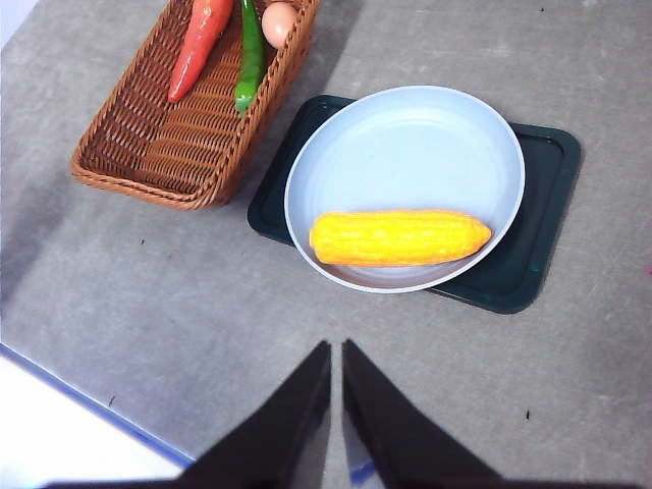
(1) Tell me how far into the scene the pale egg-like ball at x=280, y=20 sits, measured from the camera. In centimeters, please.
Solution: 47.5 cm
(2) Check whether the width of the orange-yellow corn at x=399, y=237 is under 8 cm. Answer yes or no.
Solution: Yes
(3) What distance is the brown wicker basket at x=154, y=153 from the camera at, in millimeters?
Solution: 517 mm
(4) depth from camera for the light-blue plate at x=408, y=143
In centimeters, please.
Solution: 42.1 cm
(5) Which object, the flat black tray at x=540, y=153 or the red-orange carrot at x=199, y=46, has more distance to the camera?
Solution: The red-orange carrot
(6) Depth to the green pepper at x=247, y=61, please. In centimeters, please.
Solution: 48.5 cm
